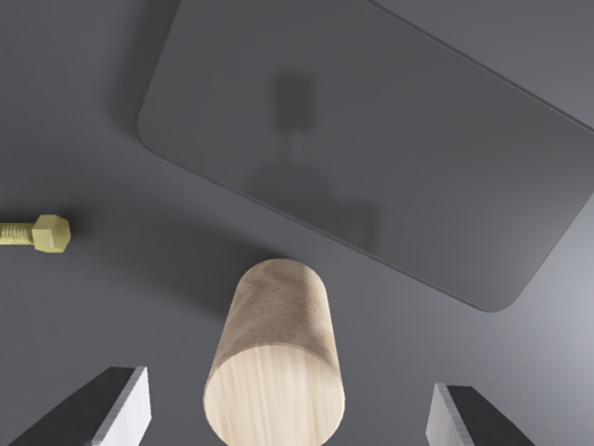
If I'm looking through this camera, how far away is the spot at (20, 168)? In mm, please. About 143 millimetres
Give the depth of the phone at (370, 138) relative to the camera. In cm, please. About 13.3 centimetres
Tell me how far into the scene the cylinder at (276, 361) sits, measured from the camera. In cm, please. About 9.9 centimetres
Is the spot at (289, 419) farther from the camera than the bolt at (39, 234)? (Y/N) N
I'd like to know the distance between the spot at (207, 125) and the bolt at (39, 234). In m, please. About 0.071 metres
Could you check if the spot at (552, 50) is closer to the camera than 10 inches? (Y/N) Y
